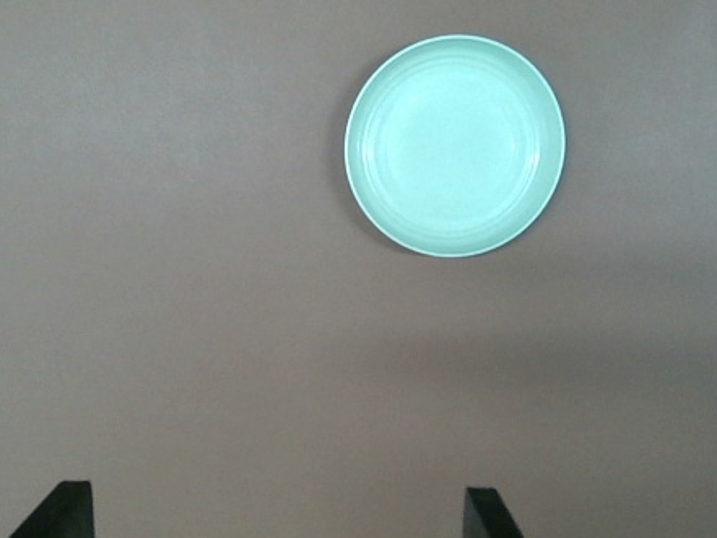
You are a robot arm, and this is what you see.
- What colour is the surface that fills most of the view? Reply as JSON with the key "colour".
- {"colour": "greyish brown"}
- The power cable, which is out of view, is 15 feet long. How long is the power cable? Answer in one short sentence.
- The power cable is 15 feet long.
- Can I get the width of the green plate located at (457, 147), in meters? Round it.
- 0.20 metres
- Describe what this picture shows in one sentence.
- A round, pale mint-green plate lies on a plain greyish-brown surface, with the two dark tips of a gripper showing at the bottom edge.
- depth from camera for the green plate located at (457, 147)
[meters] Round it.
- 0.59 metres
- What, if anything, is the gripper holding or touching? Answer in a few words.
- Nothing; it's empty.
